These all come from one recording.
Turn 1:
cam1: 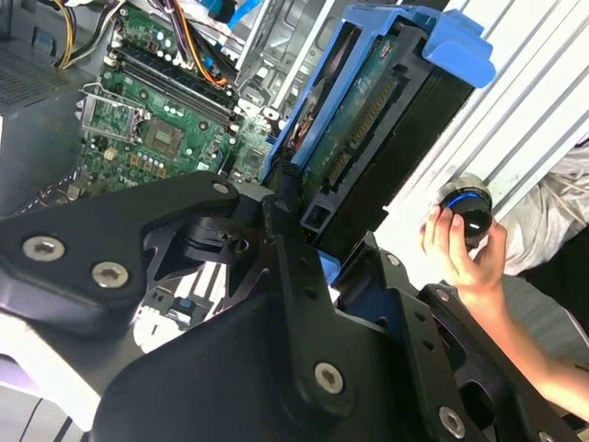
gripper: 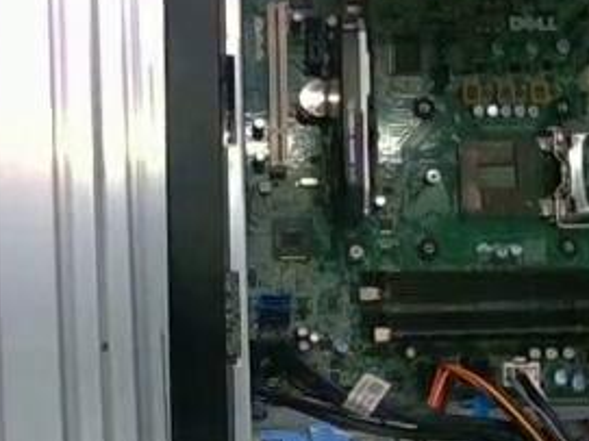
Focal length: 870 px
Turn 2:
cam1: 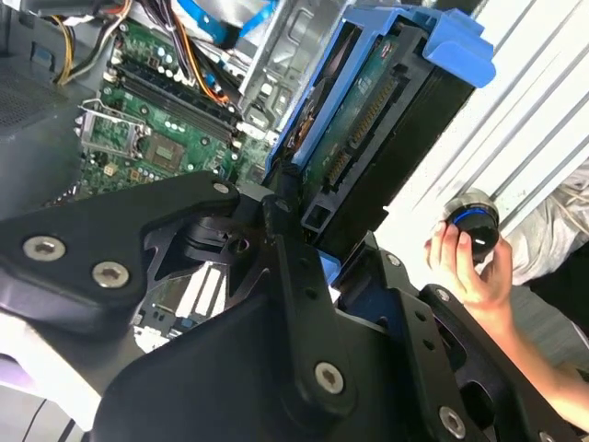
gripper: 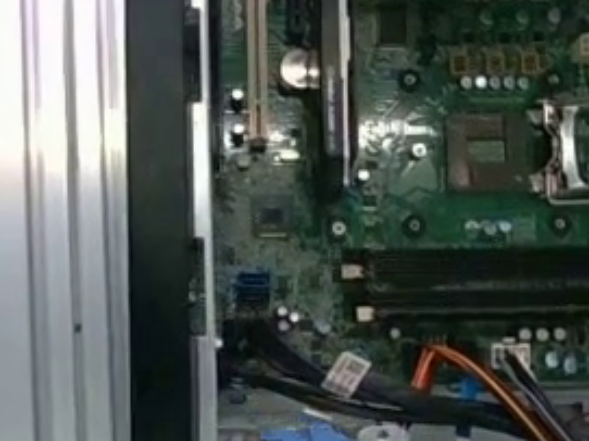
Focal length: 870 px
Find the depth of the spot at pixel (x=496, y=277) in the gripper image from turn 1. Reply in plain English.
The spot at pixel (x=496, y=277) in the gripper image from turn 1 appears at a camera distance of 45.0 cm.
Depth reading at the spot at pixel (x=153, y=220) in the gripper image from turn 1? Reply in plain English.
The camera is separated from the spot at pixel (x=153, y=220) in the gripper image from turn 1 by 47.0 cm.
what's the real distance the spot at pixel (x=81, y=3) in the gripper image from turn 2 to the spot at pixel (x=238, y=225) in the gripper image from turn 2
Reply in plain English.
As the crow flies, the spot at pixel (x=81, y=3) in the gripper image from turn 2 to the spot at pixel (x=238, y=225) in the gripper image from turn 2 is 14.9 cm.
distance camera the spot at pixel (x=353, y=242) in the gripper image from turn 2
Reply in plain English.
The image puts the spot at pixel (x=353, y=242) in the gripper image from turn 2 at a depth of 43.5 cm.
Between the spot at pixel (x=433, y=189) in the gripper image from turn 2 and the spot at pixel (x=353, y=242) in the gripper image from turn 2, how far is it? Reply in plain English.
The vector from the spot at pixel (x=353, y=242) in the gripper image from turn 2 to the spot at pixel (x=433, y=189) in the gripper image from turn 2 has a length of 4.9 cm.
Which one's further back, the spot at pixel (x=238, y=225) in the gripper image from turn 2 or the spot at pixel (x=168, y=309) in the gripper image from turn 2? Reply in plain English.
Between the spot at pixel (x=168, y=309) in the gripper image from turn 2 and the spot at pixel (x=238, y=225) in the gripper image from turn 2, the one that lies farther from the camera is the spot at pixel (x=238, y=225) in the gripper image from turn 2.
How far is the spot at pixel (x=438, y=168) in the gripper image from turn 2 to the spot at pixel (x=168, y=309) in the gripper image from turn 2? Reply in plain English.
The segment joining the spot at pixel (x=438, y=168) in the gripper image from turn 2 and the spot at pixel (x=168, y=309) in the gripper image from turn 2 has a length of 21.5 cm.
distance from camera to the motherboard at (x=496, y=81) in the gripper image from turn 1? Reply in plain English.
From the lens, the motherboard at (x=496, y=81) in the gripper image from turn 1 is about 47.3 cm away.
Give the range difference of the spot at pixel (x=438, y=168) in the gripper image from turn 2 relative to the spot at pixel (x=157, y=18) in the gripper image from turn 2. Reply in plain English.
Relative to the camera, the spot at pixel (x=438, y=168) in the gripper image from turn 2 is deeper than the spot at pixel (x=157, y=18) in the gripper image from turn 2 by 16.0 cm.
